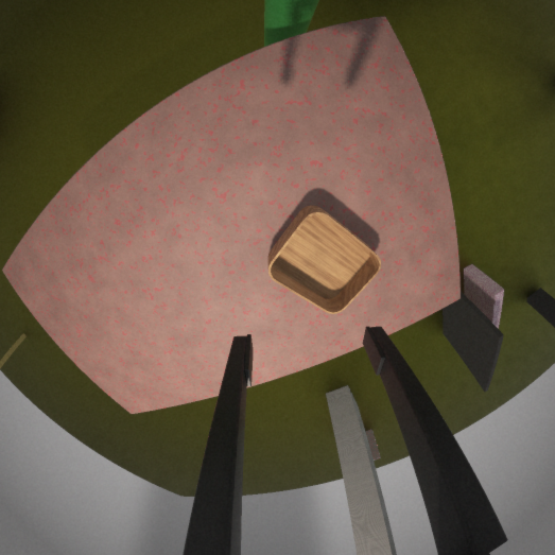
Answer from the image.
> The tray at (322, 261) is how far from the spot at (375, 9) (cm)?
Around 145.1 centimeters.
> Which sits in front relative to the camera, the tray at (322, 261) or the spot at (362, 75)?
The spot at (362, 75), I think.
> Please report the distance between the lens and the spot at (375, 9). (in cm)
Looks like 72.1 centimeters.
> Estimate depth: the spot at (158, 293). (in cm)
42.7 centimeters.
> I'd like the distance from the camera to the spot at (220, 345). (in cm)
Its depth is about 48.9 centimeters.
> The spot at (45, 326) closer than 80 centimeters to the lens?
Yes.
